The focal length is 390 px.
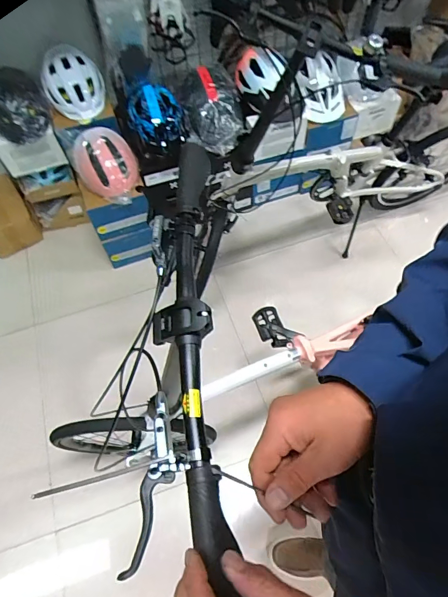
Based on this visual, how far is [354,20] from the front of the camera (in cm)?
144.2

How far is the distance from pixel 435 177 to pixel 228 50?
0.939 meters

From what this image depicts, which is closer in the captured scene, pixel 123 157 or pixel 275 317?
pixel 275 317

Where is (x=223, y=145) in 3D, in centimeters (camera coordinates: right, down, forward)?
(-0.3, -57.7, 148.4)

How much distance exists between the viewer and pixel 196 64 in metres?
1.472

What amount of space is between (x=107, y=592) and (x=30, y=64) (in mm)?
1799

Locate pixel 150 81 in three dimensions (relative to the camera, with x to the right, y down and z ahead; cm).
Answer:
(-27.4, -80.7, 146.1)

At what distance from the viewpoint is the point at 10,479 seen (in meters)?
1.277

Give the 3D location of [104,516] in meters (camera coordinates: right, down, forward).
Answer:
(-0.376, 0.686, 1.239)

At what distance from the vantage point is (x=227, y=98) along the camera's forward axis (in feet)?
4.838

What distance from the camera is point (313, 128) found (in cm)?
156.8

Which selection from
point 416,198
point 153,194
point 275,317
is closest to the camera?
point 275,317

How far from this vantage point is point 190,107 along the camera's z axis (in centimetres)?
145.9

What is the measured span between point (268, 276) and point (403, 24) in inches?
46.69

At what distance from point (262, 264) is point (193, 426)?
130.5 cm

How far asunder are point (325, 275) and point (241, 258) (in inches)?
14.19

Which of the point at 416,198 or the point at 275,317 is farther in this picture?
the point at 416,198

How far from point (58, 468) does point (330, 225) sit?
1.419m

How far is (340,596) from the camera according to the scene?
442 mm

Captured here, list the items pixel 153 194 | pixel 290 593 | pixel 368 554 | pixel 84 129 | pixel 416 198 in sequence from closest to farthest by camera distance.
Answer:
pixel 290 593, pixel 368 554, pixel 84 129, pixel 153 194, pixel 416 198

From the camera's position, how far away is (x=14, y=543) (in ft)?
3.897

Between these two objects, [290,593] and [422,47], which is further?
[422,47]

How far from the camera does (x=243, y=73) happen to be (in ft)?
4.807
